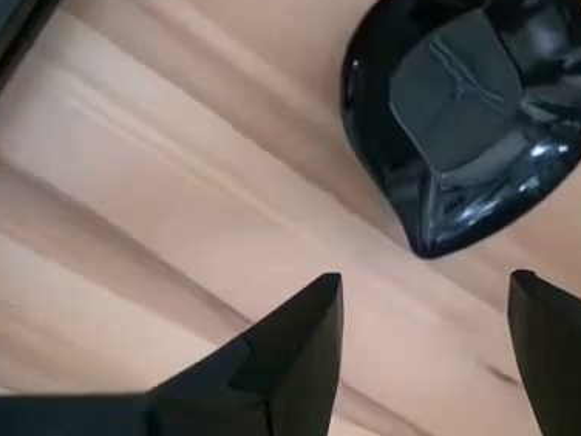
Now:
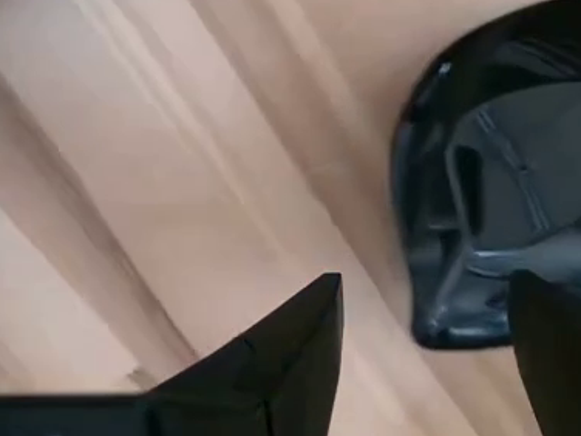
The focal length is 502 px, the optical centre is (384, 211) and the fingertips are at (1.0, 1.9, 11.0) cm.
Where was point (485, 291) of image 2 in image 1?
[452, 199]
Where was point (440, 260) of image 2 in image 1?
[418, 191]
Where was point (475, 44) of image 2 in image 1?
[377, 16]
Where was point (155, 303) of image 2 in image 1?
[215, 299]
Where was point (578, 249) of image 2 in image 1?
[511, 143]
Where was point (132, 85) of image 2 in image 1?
[137, 149]
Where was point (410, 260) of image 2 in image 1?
[392, 201]
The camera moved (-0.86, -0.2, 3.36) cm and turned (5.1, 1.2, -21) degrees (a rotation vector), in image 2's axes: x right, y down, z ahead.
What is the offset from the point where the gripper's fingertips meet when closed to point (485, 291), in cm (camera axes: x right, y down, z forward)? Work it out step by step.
Match in image 1: (452, 199)
Lens distortion: small
With the camera's turn undone = (452, 199) rotated by (-5.1, -1.2, 21) degrees = (433, 266)
Parallax in x = 433 - 485 = -52 px
Pixels from centre = 433 - 384 = 49 px
Depth = (focal length * move right - pixels from centre * move ahead) / parallax = (502 * (-0.86) - 49 * 3.36) / (-52) = (-431.72 - 164.64) / (-52) = -596.36 / (-52) = 11.5 cm
Right of the camera = (x - centre x) * depth / focal length = (485 - 384) * 11.5 / 502 = 2.3 cm
Down from the camera = (y - centre y) * depth / focal length = (291 - 211) * 11.5 / 502 = 1.8 cm
From the fingertips = (right, down, depth) - fingertips = (2.3, 1.8, 11.5) - (1.0, 1.9, 11.0) = (1.3, -0.1, 0.5) cm
Is that point where the fingertips would close? maybe
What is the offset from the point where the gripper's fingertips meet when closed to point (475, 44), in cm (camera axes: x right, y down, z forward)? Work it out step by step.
Match in image 1: (377, 16)
Lens distortion: small
With the camera's turn undone = (377, 16) rotated by (-5.1, -1.2, 21) degrees = (427, 73)
Parallax in x = 427 - 475 = -48 px
Pixels from centre = 427 - 384 = 43 px
Depth = (focal length * move right - pixels from centre * move ahead) / parallax = (502 * (-0.86) - 43 * 3.36) / (-48) = (-431.72 - 144.48) / (-48) = -576.2 / (-48) = 12.0 cm
Right of the camera = (x - centre x) * depth / focal length = (475 - 384) * 12.0 / 502 = 2.2 cm
Down from the camera = (y - centre y) * depth / focal length = (44 - 211) * 12.0 / 502 = -4.0 cm
From the fingertips = (right, down, depth) - fingertips = (2.2, -4.0, 12.0) - (1.0, 1.9, 11.0) = (1.2, -5.9, 1.0) cm
Is that point where the fingertips would close? no
